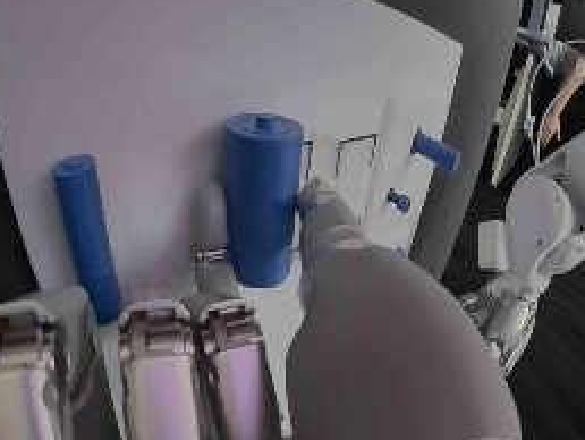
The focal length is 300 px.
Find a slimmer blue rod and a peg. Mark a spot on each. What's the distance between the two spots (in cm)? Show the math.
Slimmer blue rod: at (87, 234), depth ≈ 8.5 cm
Peg: at (261, 198), depth ≈ 12.0 cm
Gap in the image plane ≈ 5.5 cm
Depth gap = 12.0 - 8.5 = 3.5 cm
Total distance = sqrt(gap in the image plane^2 + depth gap^2) = sqrt(5.5^2 + 3.5^2) = 6.5 cm
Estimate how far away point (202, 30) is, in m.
0.102
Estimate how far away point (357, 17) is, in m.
0.155
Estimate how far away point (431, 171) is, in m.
0.348
